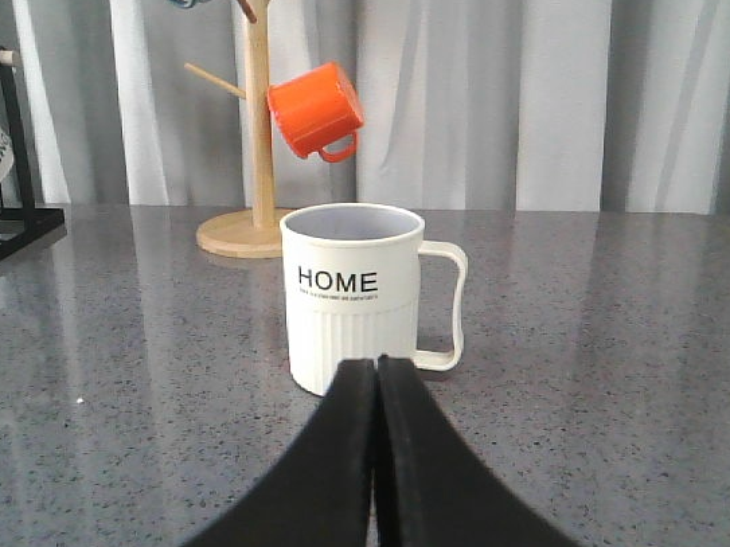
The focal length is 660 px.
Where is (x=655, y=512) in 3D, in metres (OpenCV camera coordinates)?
(0.127, 0.105, 0.296)

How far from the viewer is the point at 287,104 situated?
58.8 cm

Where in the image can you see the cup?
[350, 296]

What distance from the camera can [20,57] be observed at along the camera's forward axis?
751 mm

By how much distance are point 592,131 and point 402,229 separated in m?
0.40

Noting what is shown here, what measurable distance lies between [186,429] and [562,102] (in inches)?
21.07

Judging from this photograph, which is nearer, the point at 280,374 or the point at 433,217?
the point at 280,374

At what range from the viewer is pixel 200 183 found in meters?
0.80

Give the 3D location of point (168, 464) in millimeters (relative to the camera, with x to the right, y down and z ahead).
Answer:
(-96, 93, 331)

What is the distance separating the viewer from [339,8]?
71.1 centimetres

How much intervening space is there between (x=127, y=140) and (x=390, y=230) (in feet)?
1.56

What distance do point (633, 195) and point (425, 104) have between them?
10.34 inches

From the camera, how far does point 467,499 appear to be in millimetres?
72

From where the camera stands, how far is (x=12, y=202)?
2.386 ft

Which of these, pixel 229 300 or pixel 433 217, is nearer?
pixel 229 300

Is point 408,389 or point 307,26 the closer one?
point 408,389

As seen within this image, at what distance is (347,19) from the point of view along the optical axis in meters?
0.72

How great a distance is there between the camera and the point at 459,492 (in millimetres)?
74
